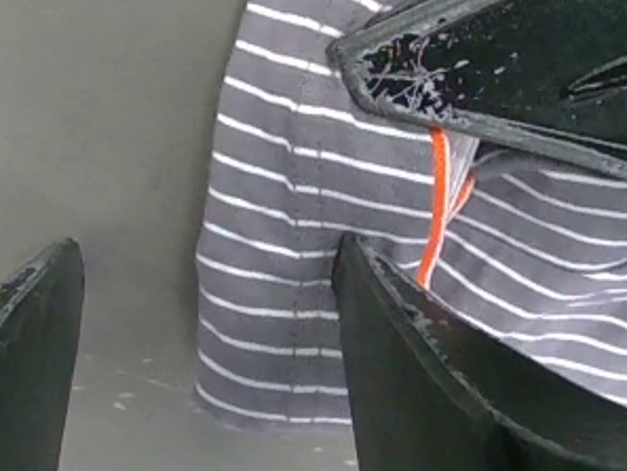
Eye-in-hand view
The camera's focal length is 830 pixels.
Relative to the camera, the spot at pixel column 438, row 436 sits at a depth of 8.7 centimeters.
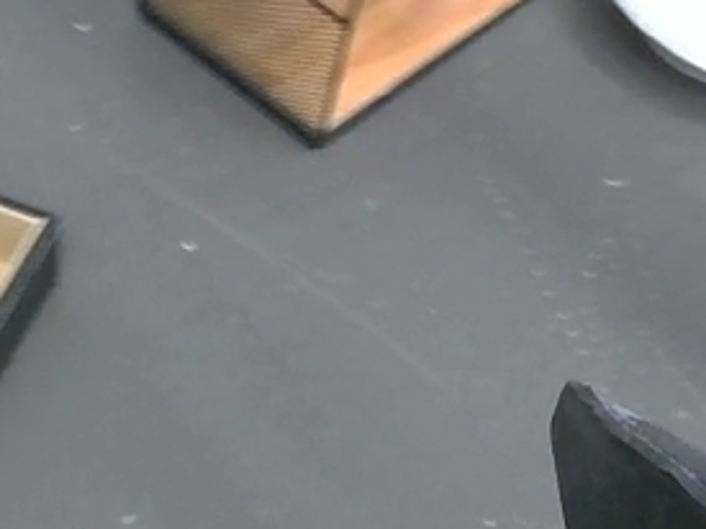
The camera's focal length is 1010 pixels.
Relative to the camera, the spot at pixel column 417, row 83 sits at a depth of 66.1 centimeters.
